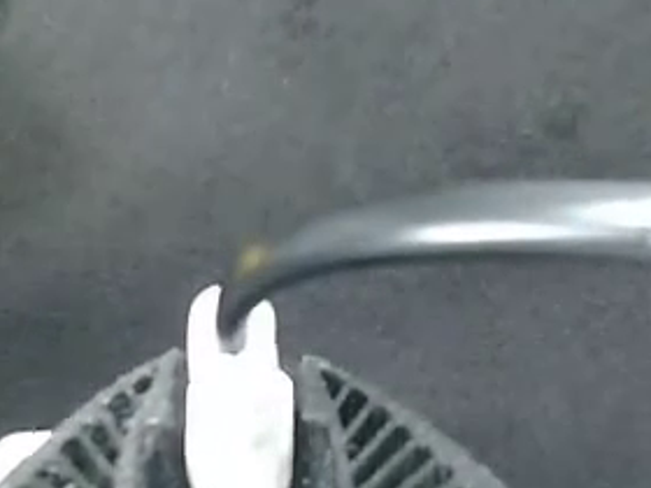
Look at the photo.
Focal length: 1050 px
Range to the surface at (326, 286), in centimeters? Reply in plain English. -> Measured from the camera, the surface at (326, 286) is 16.9 cm away.
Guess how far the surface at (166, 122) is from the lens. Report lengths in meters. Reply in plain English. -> Relative to the camera, the surface at (166, 122) sits at a depth of 0.182 m.
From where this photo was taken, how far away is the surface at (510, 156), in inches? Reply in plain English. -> The surface at (510, 156) sits 6.7 in from the camera.
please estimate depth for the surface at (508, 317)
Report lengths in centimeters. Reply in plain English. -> The distance between the lens and the surface at (508, 317) is 16.4 cm.
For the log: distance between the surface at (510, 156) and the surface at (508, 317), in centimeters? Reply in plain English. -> From the surface at (510, 156) to the surface at (508, 317) it is 2.6 cm.
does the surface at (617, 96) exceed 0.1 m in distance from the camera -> Yes
